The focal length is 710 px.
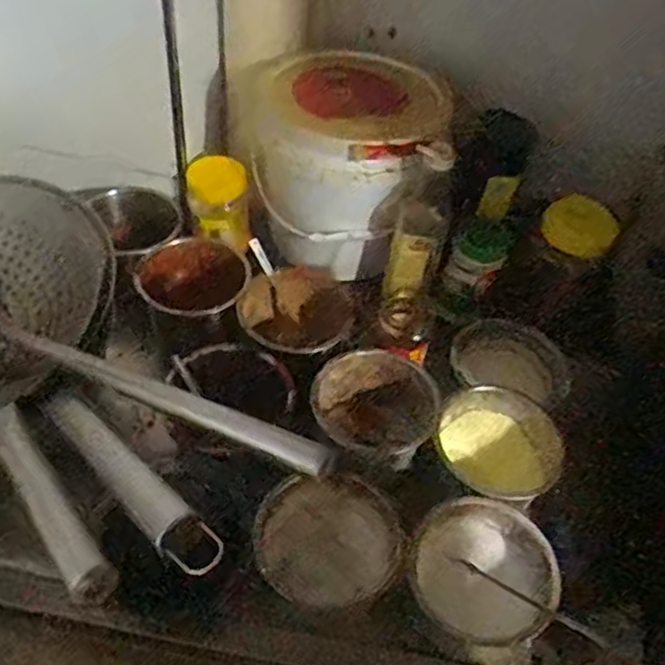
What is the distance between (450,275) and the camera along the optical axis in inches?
34.25

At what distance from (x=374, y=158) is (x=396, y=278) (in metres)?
0.160

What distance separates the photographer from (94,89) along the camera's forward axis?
88.9cm

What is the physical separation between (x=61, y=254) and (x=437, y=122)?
563mm

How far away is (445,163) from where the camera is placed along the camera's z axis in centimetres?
77.7

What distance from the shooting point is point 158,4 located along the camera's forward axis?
77.8 centimetres

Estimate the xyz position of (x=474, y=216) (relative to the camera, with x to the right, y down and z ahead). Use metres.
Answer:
(0.198, -0.162, 0.991)

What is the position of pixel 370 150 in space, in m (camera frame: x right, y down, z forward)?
(0.043, -0.207, 0.805)

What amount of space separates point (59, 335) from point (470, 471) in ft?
1.553

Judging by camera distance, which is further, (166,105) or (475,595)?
(166,105)

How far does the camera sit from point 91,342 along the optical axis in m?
0.708

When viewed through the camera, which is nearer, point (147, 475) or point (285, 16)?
point (147, 475)

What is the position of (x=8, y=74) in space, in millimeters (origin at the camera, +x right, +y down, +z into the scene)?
(-413, -328, 901)

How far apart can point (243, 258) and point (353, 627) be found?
18.47 inches

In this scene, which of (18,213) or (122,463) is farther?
(18,213)

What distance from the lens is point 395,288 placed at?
0.905 metres

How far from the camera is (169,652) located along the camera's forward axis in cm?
67.7

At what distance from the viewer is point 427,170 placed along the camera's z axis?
2.756ft

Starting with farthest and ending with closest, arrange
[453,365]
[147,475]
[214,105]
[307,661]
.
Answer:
[214,105] > [453,365] > [307,661] > [147,475]

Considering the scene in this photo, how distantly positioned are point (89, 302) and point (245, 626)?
354mm

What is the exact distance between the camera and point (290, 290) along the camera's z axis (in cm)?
90.5

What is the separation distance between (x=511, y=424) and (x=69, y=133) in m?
0.680

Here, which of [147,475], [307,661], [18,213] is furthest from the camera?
[18,213]
